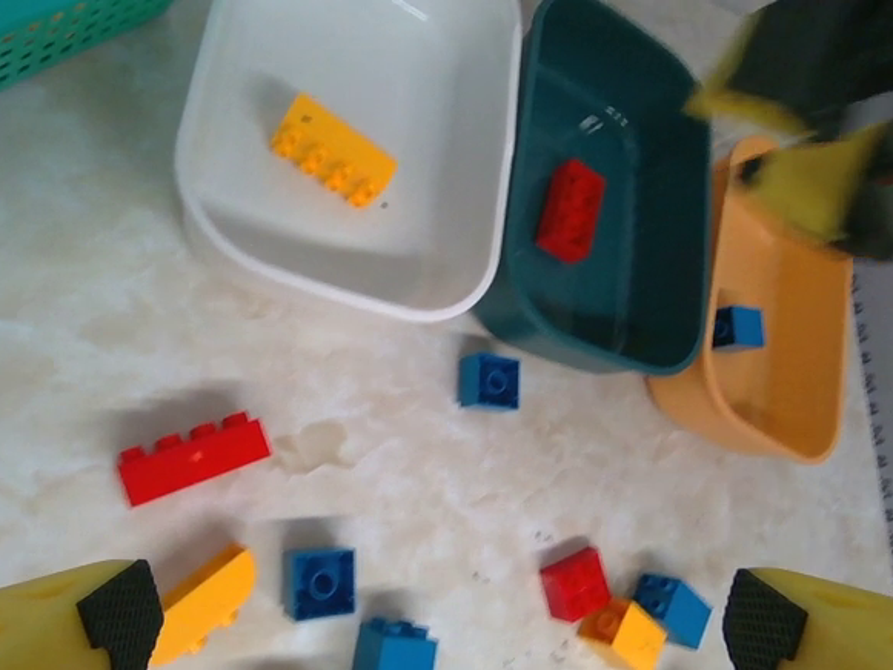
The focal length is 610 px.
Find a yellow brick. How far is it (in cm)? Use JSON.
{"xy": [334, 148], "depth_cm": 32.2}
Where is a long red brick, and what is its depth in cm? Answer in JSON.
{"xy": [194, 457], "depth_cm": 26.6}
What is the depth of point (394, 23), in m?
0.389
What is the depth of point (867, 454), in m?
0.603
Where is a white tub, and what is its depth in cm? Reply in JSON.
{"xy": [209, 185], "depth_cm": 31.6}
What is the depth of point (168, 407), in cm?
29.3
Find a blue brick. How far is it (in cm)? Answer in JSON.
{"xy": [736, 328], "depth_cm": 46.8}
